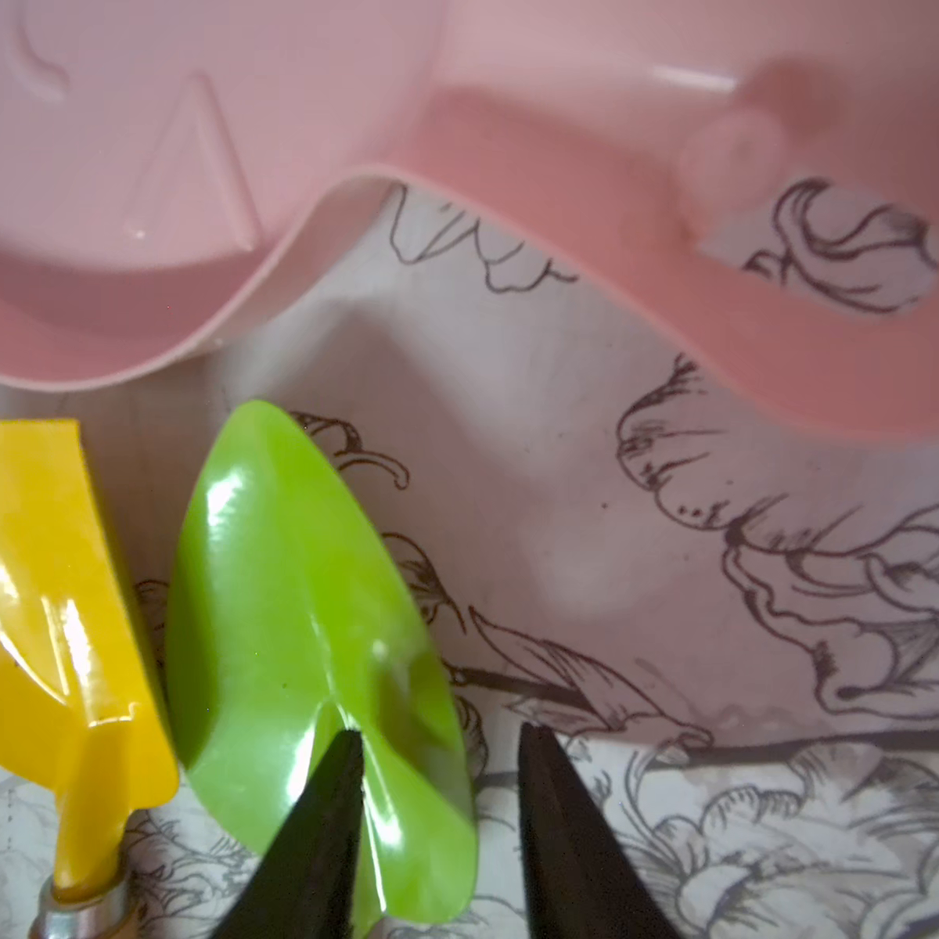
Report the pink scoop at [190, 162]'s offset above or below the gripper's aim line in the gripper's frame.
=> 3.6in up
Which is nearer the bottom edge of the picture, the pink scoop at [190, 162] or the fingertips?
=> the fingertips
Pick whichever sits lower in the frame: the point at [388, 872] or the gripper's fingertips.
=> the point at [388, 872]
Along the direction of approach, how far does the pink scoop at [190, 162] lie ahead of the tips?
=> 1.9in
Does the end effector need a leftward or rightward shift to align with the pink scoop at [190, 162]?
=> left
